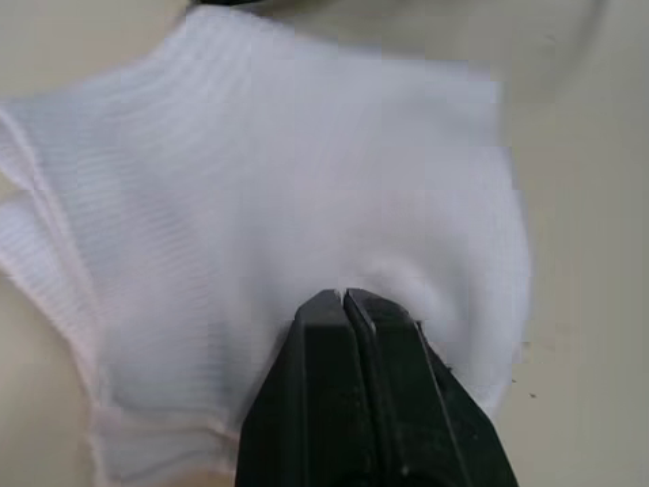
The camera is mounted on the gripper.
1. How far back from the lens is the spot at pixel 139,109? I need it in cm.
10.5
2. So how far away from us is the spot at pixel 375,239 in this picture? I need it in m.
0.103
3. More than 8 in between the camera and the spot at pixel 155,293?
No
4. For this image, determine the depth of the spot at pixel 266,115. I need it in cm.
11.2
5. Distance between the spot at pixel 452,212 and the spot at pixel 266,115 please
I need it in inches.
1.7
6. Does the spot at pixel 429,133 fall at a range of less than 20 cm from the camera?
Yes
